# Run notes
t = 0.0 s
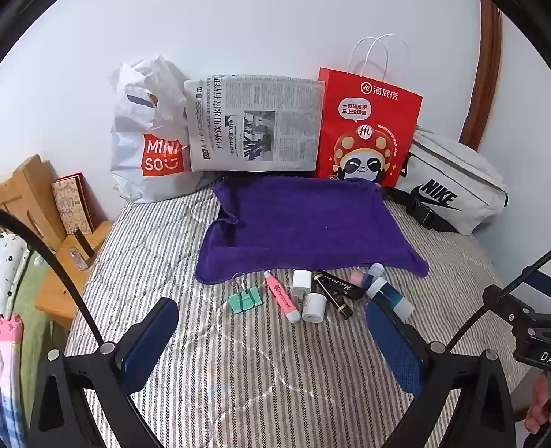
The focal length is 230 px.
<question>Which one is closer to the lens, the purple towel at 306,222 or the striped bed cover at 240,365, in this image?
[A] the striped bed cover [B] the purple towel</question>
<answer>[A] the striped bed cover</answer>
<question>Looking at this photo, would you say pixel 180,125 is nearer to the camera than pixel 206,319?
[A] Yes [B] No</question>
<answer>[B] No</answer>
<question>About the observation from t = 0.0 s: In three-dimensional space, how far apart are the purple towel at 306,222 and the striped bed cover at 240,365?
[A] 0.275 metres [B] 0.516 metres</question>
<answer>[A] 0.275 metres</answer>
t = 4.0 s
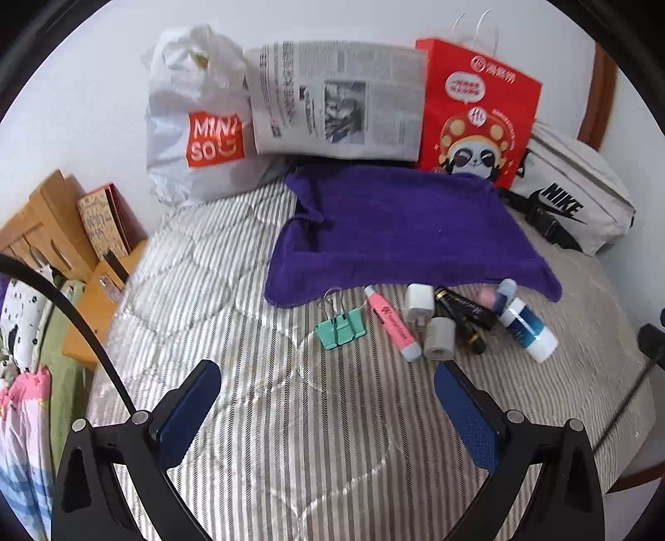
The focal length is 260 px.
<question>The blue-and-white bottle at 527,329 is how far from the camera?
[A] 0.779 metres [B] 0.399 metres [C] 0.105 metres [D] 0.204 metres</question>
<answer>[D] 0.204 metres</answer>
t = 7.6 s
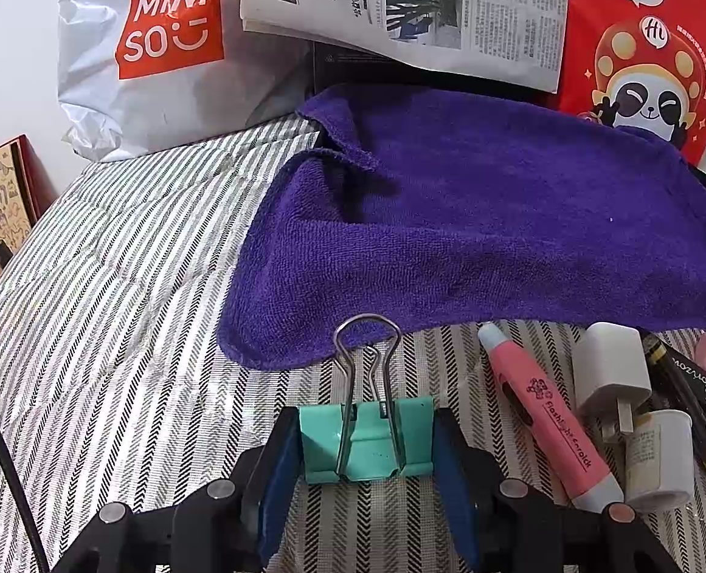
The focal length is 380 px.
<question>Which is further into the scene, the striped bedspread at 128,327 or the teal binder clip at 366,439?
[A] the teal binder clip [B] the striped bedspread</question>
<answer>[B] the striped bedspread</answer>
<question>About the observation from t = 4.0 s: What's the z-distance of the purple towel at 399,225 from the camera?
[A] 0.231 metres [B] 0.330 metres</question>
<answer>[B] 0.330 metres</answer>
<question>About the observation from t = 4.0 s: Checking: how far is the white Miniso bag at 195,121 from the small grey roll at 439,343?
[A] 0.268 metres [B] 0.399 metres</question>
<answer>[B] 0.399 metres</answer>
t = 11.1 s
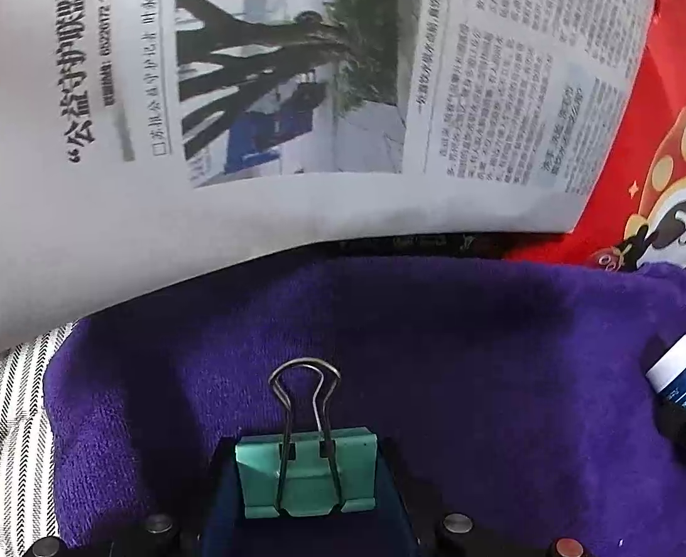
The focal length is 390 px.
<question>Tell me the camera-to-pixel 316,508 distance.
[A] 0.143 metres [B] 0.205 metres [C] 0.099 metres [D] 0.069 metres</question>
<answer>[C] 0.099 metres</answer>
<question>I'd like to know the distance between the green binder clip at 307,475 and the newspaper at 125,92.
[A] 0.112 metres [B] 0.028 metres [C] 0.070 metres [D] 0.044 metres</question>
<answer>[A] 0.112 metres</answer>
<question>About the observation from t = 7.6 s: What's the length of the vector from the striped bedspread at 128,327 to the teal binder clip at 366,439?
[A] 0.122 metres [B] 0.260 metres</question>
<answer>[A] 0.122 metres</answer>
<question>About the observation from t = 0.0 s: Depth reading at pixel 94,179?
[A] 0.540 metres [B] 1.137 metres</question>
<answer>[A] 0.540 metres</answer>
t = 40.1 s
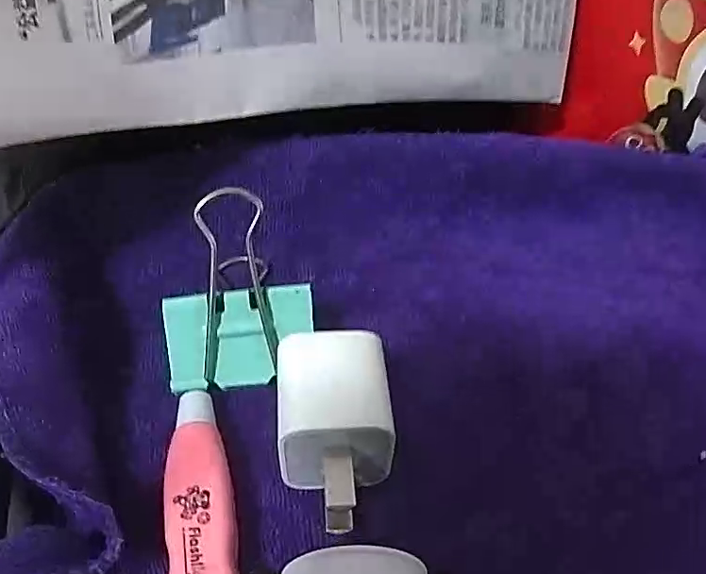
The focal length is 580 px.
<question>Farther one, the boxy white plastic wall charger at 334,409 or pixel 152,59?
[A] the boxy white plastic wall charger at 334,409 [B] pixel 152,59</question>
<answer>[B] pixel 152,59</answer>
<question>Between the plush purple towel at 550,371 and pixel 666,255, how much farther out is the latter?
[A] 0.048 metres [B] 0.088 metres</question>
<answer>[A] 0.048 metres</answer>
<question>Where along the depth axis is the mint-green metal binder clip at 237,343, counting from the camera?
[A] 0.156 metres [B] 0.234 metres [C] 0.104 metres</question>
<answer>[A] 0.156 metres</answer>
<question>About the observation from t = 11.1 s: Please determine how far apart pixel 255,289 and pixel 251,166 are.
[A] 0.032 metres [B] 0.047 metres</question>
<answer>[B] 0.047 metres</answer>
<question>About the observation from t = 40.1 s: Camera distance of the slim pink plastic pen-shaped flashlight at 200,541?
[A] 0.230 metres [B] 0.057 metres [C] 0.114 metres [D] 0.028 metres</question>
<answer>[C] 0.114 metres</answer>
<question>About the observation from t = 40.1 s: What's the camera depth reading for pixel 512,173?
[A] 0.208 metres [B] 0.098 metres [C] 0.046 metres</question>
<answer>[A] 0.208 metres</answer>
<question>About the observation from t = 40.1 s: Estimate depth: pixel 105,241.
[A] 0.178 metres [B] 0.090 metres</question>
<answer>[A] 0.178 metres</answer>
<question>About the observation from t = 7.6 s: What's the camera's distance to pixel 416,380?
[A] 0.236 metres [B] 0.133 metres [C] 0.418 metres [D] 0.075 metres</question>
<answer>[B] 0.133 metres</answer>
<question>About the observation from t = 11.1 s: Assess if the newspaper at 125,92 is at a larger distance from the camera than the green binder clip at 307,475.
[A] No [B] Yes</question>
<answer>[A] No</answer>
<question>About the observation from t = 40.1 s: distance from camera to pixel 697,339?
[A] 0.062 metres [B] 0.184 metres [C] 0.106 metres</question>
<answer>[B] 0.184 metres</answer>
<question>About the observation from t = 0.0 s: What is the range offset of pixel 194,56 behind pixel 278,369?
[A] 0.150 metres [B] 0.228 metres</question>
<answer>[A] 0.150 metres</answer>
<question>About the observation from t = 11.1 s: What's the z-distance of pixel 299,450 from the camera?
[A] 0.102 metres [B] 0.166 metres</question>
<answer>[A] 0.102 metres</answer>
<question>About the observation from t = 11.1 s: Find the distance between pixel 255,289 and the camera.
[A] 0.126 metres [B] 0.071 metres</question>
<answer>[A] 0.126 metres</answer>
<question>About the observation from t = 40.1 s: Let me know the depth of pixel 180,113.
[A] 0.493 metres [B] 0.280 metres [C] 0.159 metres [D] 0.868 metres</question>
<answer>[C] 0.159 metres</answer>
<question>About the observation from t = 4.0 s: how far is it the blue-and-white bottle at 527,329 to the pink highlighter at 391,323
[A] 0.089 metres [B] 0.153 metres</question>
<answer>[B] 0.153 metres</answer>
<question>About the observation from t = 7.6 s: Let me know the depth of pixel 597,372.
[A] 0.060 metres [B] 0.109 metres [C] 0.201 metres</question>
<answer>[B] 0.109 metres</answer>
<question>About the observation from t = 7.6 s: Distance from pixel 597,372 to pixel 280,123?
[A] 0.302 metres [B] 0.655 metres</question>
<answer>[A] 0.302 metres</answer>
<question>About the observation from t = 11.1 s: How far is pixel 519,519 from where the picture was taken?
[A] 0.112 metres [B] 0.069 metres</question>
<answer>[A] 0.112 metres</answer>
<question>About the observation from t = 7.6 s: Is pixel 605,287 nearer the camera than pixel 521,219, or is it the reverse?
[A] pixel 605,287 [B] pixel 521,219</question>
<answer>[A] pixel 605,287</answer>
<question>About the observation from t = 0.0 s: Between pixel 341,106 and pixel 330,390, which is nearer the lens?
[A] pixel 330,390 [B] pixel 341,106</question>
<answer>[A] pixel 330,390</answer>
